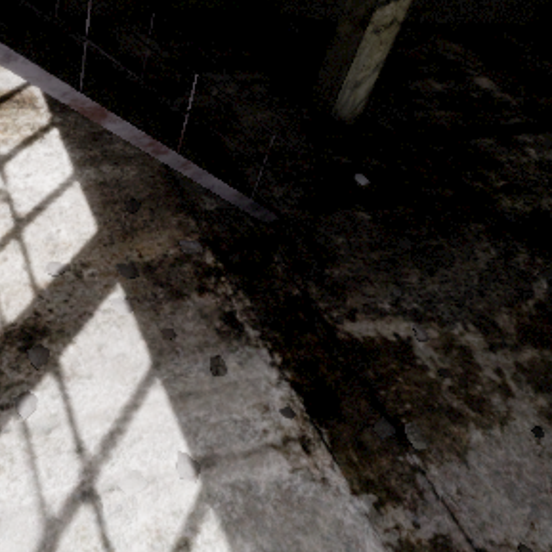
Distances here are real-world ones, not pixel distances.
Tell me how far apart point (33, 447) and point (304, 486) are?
1.74 meters

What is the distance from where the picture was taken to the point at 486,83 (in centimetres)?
996

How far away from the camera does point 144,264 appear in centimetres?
504

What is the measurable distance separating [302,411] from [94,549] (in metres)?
1.73

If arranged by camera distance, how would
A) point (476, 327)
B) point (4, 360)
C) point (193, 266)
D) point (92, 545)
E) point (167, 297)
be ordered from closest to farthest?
point (92, 545) < point (4, 360) < point (167, 297) < point (193, 266) < point (476, 327)

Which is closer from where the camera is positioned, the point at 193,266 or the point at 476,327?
the point at 193,266

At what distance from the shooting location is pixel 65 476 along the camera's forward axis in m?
3.64

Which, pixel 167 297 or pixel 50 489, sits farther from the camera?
pixel 167 297

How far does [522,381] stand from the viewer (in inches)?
217

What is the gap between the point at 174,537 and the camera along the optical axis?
3647 mm

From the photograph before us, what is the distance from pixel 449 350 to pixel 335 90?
11.2 ft

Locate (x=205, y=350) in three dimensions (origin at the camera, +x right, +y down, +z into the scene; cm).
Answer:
(-57, 54, 464)

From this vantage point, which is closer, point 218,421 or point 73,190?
point 218,421

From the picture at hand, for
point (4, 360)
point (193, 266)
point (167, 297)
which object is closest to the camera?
point (4, 360)

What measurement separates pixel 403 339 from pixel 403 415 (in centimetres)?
76

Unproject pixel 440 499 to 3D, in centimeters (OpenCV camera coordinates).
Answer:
(100, 143, 447)

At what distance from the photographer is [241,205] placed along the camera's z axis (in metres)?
5.60

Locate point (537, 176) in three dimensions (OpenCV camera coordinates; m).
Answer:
(3.07, -1.26, 8.17)

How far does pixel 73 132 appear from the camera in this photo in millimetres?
6006

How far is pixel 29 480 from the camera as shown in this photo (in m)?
3.54

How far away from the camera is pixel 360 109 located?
768 cm

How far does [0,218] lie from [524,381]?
450 cm

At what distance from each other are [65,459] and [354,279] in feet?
9.96
